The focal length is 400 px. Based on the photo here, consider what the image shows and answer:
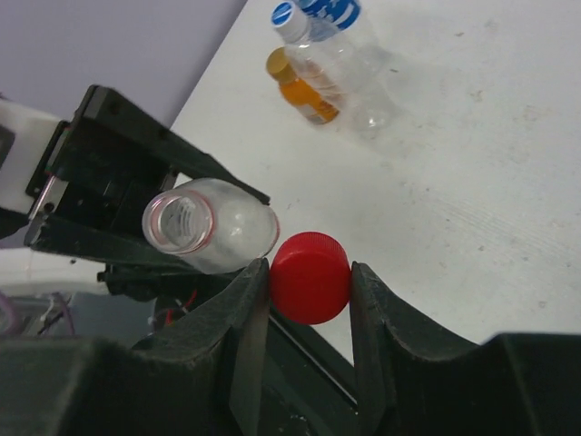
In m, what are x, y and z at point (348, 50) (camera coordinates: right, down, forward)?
(0.061, -0.176, 0.409)

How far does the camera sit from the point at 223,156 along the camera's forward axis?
0.69m

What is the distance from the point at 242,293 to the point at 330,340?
15.99 inches

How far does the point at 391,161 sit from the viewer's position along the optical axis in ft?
1.64

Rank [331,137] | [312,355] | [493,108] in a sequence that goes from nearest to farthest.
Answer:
[493,108] → [312,355] → [331,137]

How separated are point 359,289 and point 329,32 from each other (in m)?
0.35

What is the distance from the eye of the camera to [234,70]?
2.401 feet

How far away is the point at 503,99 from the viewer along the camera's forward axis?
0.44 m

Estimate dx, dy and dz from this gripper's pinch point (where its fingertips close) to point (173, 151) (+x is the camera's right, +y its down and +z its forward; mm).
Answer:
(-82, -61, 111)

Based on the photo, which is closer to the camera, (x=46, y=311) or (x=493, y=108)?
(x=493, y=108)

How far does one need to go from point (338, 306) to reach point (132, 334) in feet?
2.15

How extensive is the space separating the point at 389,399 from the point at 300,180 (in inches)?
20.24

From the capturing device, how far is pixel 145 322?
0.69m

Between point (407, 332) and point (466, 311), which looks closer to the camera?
point (407, 332)

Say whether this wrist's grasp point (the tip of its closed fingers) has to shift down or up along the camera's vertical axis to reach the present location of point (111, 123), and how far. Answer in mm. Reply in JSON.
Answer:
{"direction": "up", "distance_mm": 73}

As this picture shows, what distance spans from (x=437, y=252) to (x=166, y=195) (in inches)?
13.30

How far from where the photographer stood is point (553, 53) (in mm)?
419

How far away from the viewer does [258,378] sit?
0.12 m

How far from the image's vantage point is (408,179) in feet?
1.58

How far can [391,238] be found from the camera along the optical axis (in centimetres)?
47.3

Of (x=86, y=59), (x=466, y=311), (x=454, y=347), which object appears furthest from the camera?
(x=86, y=59)

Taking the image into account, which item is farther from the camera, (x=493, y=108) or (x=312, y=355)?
(x=312, y=355)

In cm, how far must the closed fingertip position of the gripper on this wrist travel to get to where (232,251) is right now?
9.4

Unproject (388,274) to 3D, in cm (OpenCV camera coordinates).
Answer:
(11.7, 6.8, 46.5)

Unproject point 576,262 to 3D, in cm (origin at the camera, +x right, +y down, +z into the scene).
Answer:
(27.6, 4.3, 35.8)

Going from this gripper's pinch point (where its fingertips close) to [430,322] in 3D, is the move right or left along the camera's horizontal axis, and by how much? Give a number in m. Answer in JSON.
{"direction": "right", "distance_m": 0.024}

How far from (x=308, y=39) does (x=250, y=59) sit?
0.36 m
